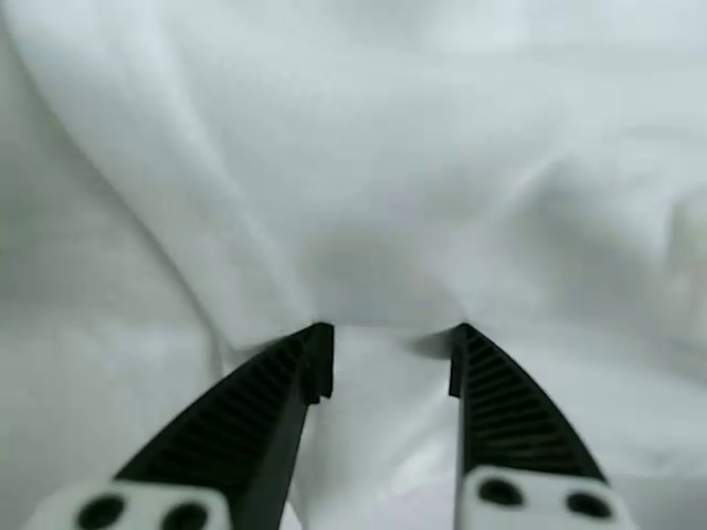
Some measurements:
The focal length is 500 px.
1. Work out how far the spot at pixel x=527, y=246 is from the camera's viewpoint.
Roughly 0.139 metres
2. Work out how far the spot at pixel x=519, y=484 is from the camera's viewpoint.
Roughly 0.082 metres
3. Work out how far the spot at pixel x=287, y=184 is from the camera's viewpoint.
Roughly 0.126 metres
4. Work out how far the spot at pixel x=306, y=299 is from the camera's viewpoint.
Roughly 0.143 metres
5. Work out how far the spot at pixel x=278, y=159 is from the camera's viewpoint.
Roughly 0.122 metres
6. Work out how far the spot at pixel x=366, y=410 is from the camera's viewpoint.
Roughly 0.161 metres
